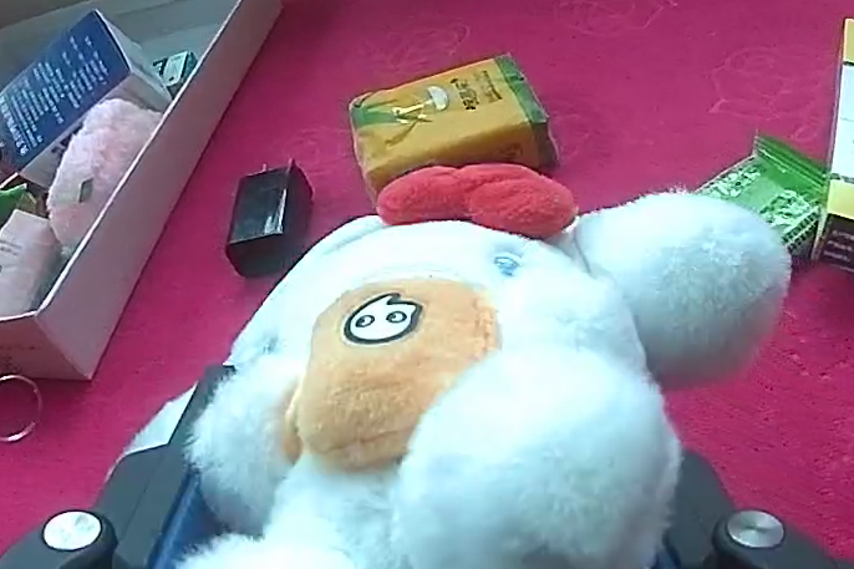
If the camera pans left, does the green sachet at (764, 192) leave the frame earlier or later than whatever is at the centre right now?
Earlier
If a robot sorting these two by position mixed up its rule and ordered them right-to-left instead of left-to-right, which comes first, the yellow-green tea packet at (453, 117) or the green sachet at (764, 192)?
The green sachet
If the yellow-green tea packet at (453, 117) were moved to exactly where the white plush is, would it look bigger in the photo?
Yes
